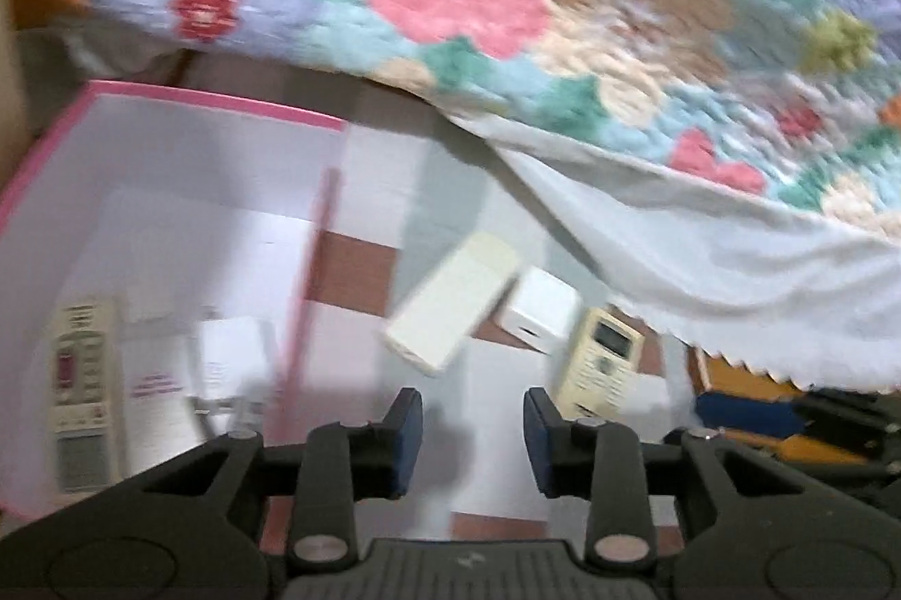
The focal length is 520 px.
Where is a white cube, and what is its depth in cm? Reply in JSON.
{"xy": [541, 312], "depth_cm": 39.2}
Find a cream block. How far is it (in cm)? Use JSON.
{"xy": [453, 301], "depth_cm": 38.7}
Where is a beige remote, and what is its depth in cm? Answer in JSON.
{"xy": [603, 363], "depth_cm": 39.6}
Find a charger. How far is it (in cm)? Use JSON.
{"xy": [231, 366], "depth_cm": 29.0}
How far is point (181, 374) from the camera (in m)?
0.28
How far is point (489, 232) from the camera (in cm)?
45.2
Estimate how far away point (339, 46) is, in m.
0.32
